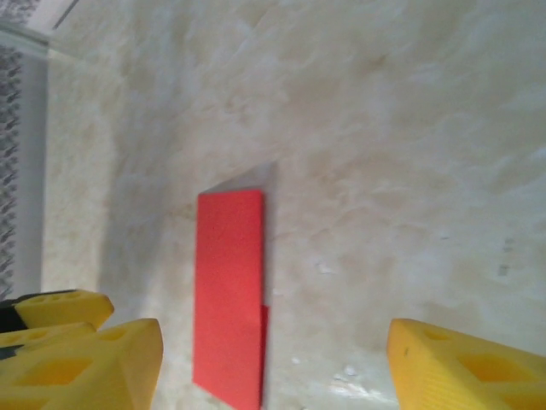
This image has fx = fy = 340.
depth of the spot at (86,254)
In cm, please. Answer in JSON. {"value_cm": 53.6}
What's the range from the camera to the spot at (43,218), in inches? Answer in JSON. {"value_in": 27.1}
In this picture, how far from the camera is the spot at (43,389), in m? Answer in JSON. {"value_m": 0.059}
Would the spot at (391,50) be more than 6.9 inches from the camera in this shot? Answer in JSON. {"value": true}
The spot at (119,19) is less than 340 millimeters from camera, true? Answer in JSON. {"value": false}
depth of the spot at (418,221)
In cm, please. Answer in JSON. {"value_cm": 21.1}
